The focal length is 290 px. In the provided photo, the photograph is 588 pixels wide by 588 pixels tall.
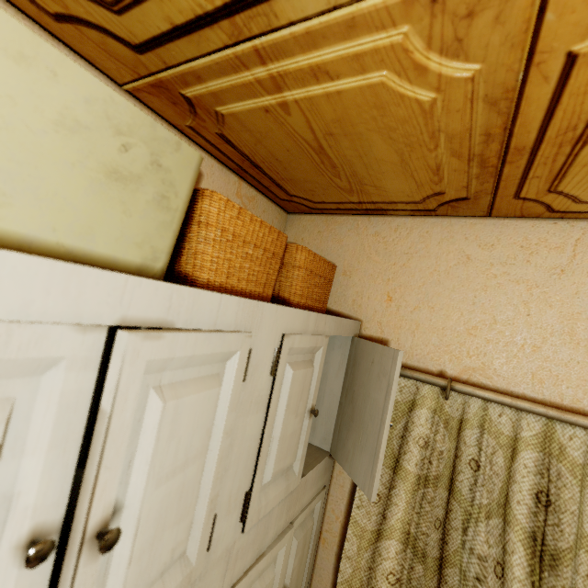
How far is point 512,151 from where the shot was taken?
2.21 feet

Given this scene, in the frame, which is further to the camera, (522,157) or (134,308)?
(522,157)

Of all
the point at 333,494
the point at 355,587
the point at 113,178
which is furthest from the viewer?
the point at 333,494

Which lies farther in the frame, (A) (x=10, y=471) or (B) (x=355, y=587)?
(B) (x=355, y=587)

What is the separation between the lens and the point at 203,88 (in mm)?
677

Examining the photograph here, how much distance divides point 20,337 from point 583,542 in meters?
1.30

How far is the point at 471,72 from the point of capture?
498 millimetres

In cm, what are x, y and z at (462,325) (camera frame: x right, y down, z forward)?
(59, 11, 103)

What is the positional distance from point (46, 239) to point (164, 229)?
16cm

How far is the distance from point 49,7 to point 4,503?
0.79 m

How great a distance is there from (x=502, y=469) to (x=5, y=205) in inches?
46.5

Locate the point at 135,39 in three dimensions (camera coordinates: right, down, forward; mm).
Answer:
(-310, -498, 575)

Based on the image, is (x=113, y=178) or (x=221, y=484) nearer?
(x=113, y=178)

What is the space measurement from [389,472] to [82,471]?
0.89 metres

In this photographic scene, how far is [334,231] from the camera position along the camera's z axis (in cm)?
132

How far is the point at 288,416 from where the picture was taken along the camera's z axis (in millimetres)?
727

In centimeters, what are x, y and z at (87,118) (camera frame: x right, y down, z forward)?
(-25, -21, 36)

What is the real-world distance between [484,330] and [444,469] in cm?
47

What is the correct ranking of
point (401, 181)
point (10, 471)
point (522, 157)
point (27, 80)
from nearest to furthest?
1. point (10, 471)
2. point (27, 80)
3. point (522, 157)
4. point (401, 181)

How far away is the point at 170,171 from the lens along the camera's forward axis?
1.52ft

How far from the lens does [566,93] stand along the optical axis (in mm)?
501

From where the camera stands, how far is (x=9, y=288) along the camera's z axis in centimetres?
26

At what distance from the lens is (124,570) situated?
36 centimetres
